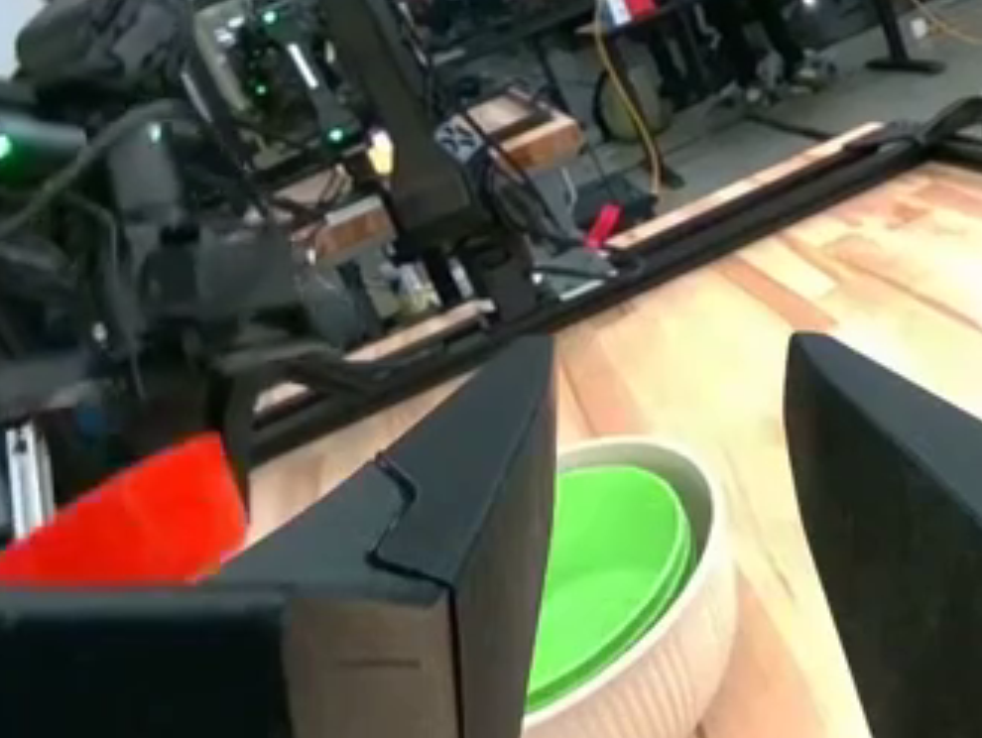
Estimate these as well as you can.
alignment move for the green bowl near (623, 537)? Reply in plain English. The move is 0.002 m to the left and 0.185 m down.
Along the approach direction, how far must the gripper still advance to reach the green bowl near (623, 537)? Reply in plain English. Approx. 0.209 m.
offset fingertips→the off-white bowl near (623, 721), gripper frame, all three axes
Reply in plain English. I'd say 0.004 m to the left, 0.185 m down and 0.124 m forward.
